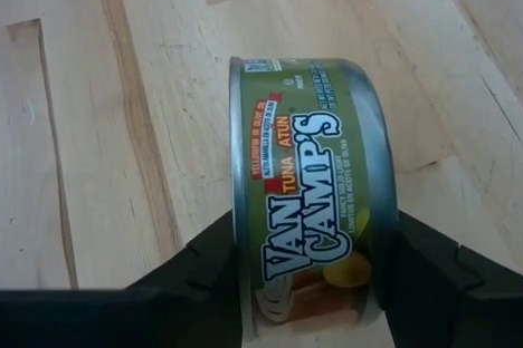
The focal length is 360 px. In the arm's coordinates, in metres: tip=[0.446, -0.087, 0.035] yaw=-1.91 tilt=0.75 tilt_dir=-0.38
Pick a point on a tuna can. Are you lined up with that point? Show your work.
Tuna can: at (313, 187)
Going straight down, the gripper lands at: (313, 213)
Gap right in the image ≈ -0.004 m
Gap up in the image ≈ -0.001 m
Image right, in the arm's axes = (cos(yaw), sin(yaw)) = (cos(-1.91), sin(-1.91)) = (-0.333, -0.943)
Image up, in the arm's axes = (-sin(yaw), cos(yaw)) = (0.943, -0.333)
Move = gap right × image right + gap up × image up = -0.004 × (-0.333, -0.943) + (-0.001) × (0.943, -0.333) = (0.000, 0.004) m
Target = tip + move = (0.446, -0.087) + (0.000, 0.004) = (0.446, -0.083) m
Distance to move = √(0.000² + 0.004²) = 0.004 m
Lined up (within 0.02 m)? 0.004 < 0.02, so yes
